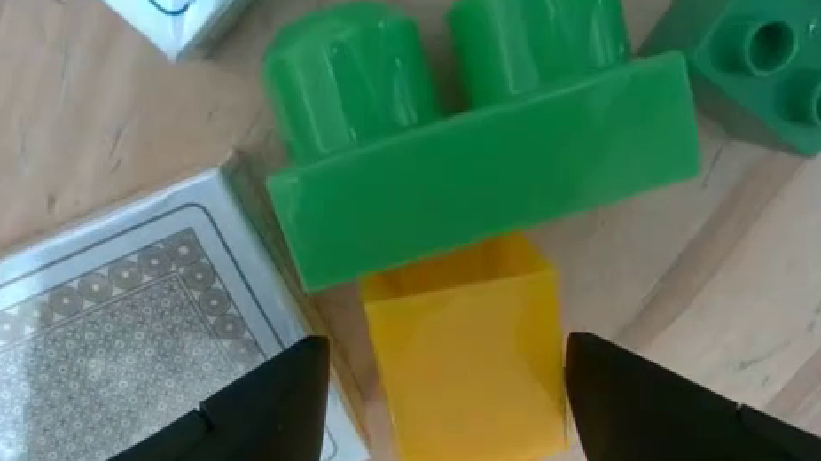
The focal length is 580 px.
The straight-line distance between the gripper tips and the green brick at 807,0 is 8.0 centimetres.
